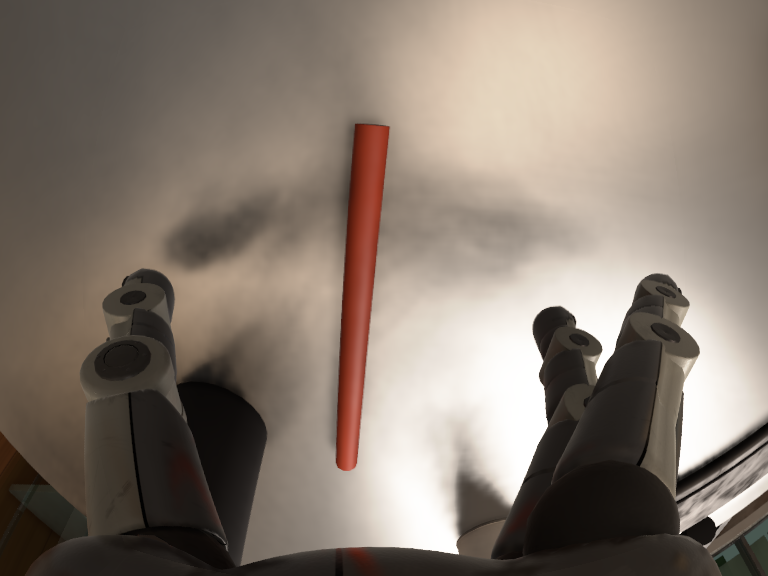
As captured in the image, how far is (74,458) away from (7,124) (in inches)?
11.26

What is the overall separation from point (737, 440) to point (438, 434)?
41.5 cm

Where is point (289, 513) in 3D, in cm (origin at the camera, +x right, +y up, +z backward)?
(-7.8, -18.6, -27.2)

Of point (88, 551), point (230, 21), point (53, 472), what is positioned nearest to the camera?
point (88, 551)

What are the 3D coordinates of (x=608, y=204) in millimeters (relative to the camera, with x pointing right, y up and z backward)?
(114, 42, -168)

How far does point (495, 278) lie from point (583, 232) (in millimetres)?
52

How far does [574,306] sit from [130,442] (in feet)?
0.677

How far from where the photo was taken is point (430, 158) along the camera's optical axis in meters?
0.156

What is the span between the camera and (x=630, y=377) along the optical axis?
0.214 ft

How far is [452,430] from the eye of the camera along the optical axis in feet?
0.758

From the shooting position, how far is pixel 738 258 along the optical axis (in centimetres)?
18.6

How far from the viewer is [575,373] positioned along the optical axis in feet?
0.382

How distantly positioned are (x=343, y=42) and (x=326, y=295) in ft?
0.378

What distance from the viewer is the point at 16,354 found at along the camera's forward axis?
0.634 feet

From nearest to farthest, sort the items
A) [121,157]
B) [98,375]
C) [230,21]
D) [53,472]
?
[98,375], [230,21], [121,157], [53,472]

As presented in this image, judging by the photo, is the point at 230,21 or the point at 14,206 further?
the point at 14,206

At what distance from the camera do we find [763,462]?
0.311m

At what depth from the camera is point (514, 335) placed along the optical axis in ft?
0.656

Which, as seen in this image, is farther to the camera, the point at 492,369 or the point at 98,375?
the point at 492,369

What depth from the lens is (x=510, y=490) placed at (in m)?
0.271

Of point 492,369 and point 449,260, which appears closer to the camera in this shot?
point 449,260

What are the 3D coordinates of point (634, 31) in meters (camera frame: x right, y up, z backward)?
(0.121, 0.124, -0.128)

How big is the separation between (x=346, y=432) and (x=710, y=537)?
2.053 feet
